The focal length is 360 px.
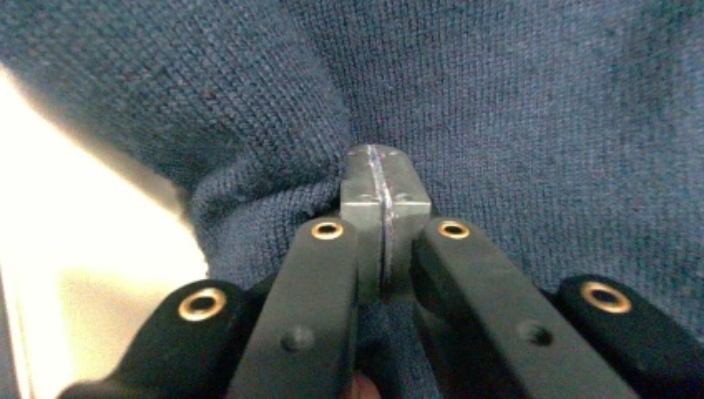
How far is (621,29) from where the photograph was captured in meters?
0.143

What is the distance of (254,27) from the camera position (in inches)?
4.34

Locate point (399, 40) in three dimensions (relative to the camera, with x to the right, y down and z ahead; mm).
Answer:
(19, -64, 144)

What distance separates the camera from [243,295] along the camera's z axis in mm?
66

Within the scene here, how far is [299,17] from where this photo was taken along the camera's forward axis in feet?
0.461

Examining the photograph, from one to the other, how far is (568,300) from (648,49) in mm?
135

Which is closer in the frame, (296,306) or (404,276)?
(296,306)

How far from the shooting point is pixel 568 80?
14.9 cm

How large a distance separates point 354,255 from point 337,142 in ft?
0.148

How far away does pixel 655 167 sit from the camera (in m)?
0.147

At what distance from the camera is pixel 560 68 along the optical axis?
0.148 meters

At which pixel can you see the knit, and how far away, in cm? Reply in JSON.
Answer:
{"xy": [517, 108], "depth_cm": 15.2}

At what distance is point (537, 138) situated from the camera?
0.153 m

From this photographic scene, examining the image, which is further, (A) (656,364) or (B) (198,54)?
(B) (198,54)

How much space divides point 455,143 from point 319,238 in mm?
98

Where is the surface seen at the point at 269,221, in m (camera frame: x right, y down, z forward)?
(-0.024, 0.007, 0.107)

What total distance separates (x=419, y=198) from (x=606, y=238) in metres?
0.114

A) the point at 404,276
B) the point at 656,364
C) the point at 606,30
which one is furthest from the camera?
the point at 606,30
